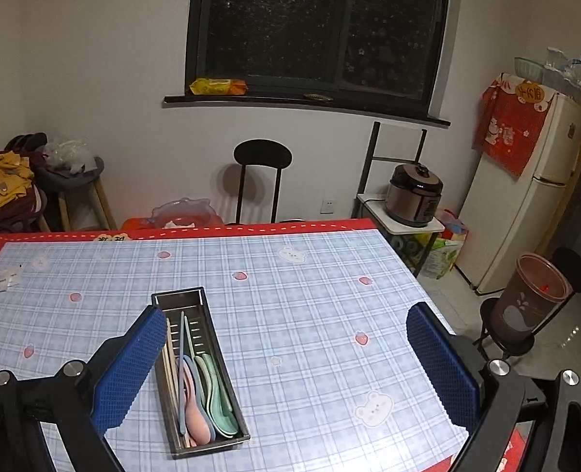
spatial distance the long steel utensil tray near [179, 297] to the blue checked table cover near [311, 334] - 24.3cm
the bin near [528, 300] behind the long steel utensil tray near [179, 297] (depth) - 25.0cm
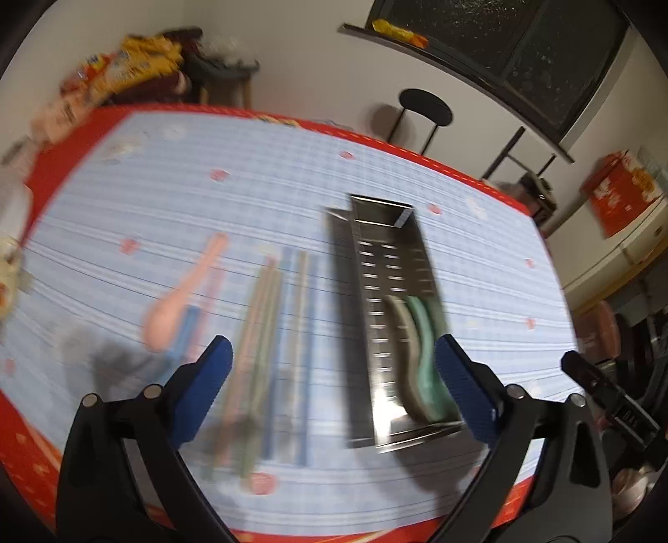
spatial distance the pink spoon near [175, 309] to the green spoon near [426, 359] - 25.6cm
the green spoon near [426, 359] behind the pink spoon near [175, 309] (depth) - 4.0cm
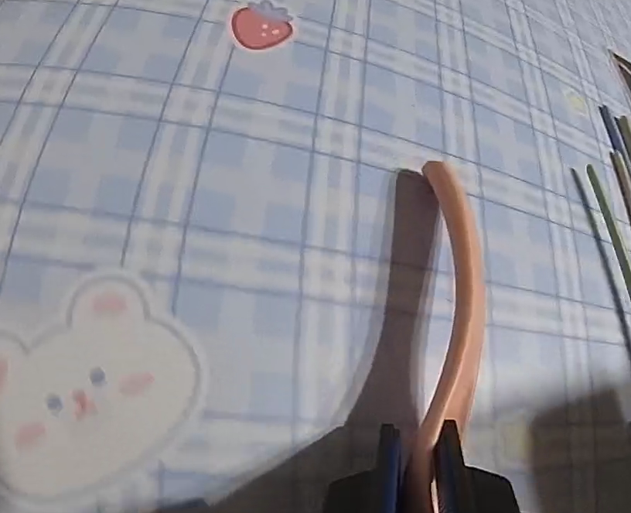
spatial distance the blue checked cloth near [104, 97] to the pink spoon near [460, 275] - 12.5cm
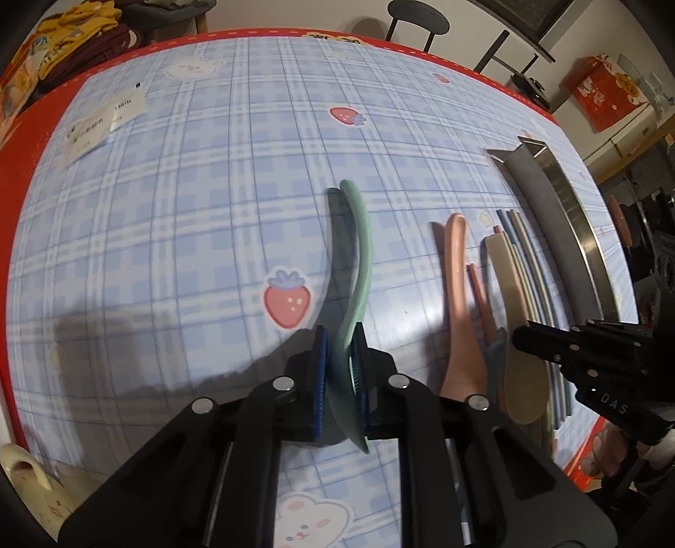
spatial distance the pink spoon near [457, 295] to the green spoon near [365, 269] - 6.7cm
